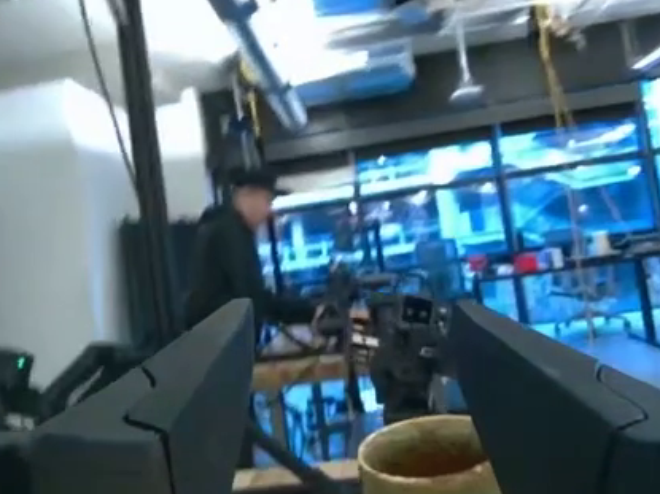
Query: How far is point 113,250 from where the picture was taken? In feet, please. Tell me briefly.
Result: Roughly 10.4 ft from the viewpoint.
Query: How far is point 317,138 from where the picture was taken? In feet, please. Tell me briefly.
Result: Roughly 14.2 ft from the viewpoint.
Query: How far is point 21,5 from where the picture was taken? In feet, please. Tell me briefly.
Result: Roughly 8.5 ft from the viewpoint.
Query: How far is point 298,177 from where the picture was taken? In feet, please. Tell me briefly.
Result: Roughly 14.3 ft from the viewpoint.
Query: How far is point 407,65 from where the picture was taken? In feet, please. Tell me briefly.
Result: Roughly 12.7 ft from the viewpoint.
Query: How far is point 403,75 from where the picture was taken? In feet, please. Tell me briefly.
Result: Roughly 13.1 ft from the viewpoint.
